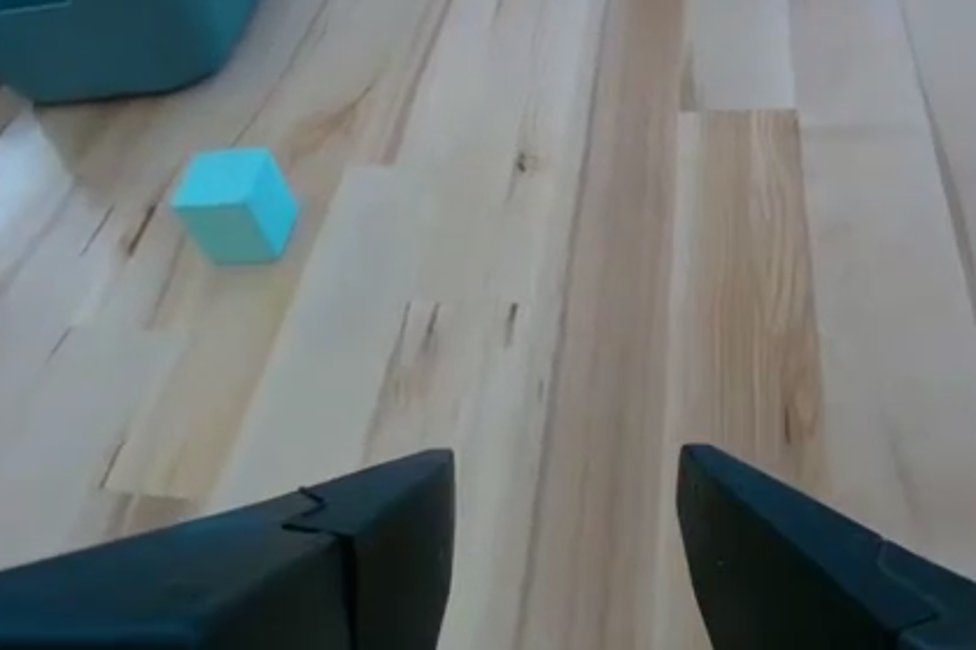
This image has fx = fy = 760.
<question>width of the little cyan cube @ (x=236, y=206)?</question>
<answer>1.8 inches</answer>
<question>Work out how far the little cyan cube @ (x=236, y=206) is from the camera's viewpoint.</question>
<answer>10.3 inches</answer>
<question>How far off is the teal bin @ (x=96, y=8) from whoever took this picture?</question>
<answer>12.6 inches</answer>
